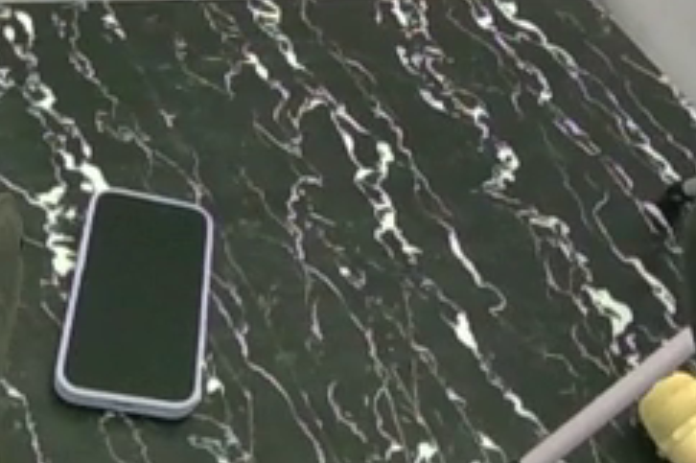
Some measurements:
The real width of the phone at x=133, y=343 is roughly 75mm.
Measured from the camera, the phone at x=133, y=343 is 611mm away.
